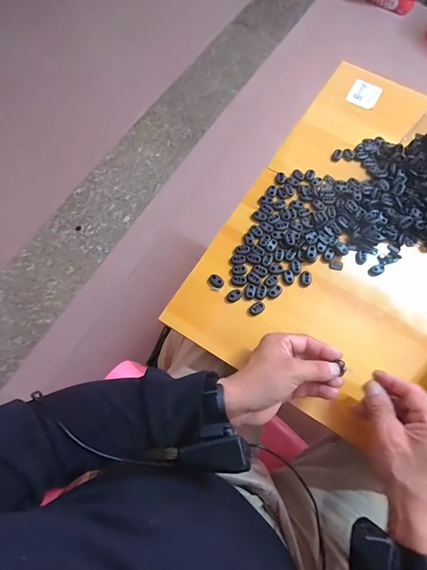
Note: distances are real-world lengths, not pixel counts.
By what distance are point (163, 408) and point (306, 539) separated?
0.863ft

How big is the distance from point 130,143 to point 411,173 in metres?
0.947

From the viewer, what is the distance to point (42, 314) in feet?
3.055

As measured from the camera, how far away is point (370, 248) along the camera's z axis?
18.56 inches

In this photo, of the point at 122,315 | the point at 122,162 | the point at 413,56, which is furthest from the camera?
the point at 413,56

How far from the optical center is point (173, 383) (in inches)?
13.64

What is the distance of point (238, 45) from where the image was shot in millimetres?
1361

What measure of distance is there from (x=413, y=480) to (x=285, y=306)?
0.741 feet

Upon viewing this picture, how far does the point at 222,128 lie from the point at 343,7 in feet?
2.994

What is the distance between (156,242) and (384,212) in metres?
0.704

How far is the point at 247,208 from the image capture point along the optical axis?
0.493 m

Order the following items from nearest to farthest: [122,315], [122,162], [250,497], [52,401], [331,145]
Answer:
1. [52,401]
2. [250,497]
3. [331,145]
4. [122,315]
5. [122,162]

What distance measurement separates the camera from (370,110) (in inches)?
22.46

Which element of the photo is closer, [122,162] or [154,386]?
[154,386]

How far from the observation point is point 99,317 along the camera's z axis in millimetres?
941

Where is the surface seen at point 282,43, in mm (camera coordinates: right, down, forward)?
(287, -1010, 1342)

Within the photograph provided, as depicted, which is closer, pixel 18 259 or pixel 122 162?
pixel 18 259

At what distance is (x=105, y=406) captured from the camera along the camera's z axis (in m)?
0.349

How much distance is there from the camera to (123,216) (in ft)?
3.484

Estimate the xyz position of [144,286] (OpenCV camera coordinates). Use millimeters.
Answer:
(-215, 3, 1004)

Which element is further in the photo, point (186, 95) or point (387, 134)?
point (186, 95)

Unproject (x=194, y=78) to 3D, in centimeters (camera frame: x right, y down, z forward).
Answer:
(-7.6, -81.4, 126.8)
